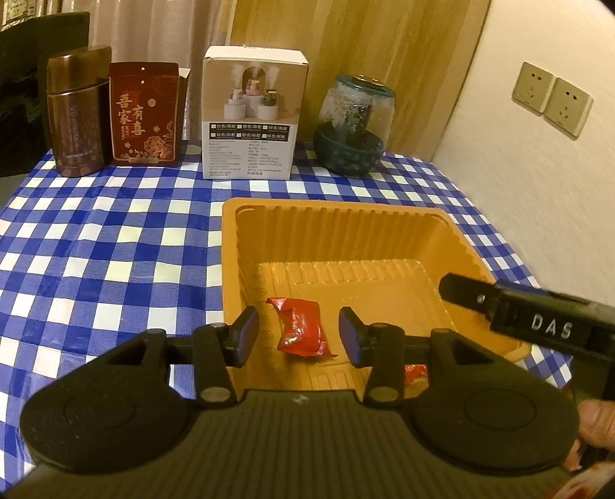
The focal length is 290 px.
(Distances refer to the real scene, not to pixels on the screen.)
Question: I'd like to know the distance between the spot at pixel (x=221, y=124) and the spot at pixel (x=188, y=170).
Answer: About 10.0 cm

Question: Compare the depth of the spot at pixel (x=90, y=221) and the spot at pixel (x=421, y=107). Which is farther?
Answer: The spot at pixel (x=421, y=107)

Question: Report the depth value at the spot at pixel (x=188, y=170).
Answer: About 40.9 cm

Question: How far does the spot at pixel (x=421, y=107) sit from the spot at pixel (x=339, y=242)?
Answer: About 43.2 cm

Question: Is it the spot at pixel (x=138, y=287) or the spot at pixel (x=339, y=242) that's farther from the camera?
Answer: The spot at pixel (x=339, y=242)

